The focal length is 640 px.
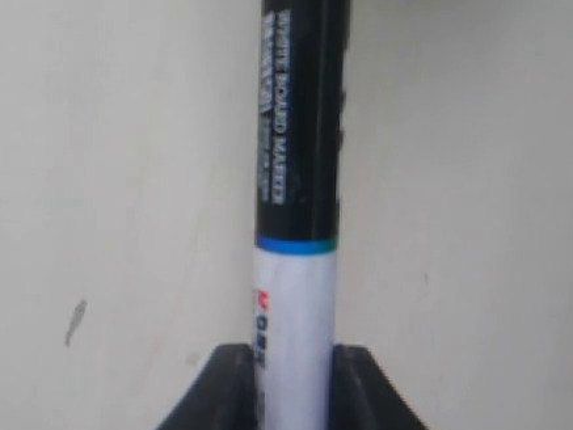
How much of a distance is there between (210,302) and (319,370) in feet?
0.187

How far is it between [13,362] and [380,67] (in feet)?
0.396

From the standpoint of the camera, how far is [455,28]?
0.142 metres

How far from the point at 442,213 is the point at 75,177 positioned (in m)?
0.089

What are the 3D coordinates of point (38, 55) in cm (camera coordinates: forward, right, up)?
(15.3, -5.8, 3.7)

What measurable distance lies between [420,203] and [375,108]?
0.025 metres

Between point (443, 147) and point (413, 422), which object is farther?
point (443, 147)

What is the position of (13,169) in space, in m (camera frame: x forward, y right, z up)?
(0.160, -0.067, 0.011)

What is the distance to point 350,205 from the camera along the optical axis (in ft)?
0.501

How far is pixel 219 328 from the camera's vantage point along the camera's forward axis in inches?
6.43

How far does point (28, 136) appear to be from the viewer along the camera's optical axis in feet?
0.517

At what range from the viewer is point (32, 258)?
0.540ft

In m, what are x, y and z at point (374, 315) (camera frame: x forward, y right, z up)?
(0.158, 0.022, -0.025)

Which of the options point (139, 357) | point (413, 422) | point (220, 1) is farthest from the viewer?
point (139, 357)

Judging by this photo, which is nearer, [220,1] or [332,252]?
[332,252]

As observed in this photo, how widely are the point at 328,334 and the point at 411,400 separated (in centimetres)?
6.0

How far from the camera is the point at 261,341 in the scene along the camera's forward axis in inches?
4.35

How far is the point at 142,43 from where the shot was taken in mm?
150

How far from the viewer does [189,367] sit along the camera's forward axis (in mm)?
167

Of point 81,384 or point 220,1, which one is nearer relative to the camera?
point 220,1

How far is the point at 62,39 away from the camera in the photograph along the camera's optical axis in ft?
0.497

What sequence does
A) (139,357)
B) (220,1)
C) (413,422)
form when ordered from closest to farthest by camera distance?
1. (413,422)
2. (220,1)
3. (139,357)
